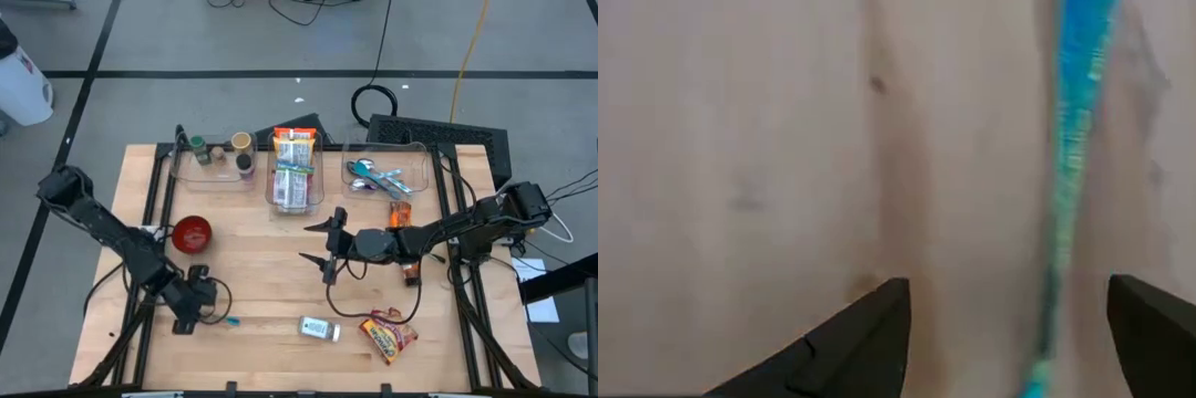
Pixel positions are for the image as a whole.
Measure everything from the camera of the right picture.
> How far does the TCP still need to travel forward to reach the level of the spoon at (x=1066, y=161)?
28 mm
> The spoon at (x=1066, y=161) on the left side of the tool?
No
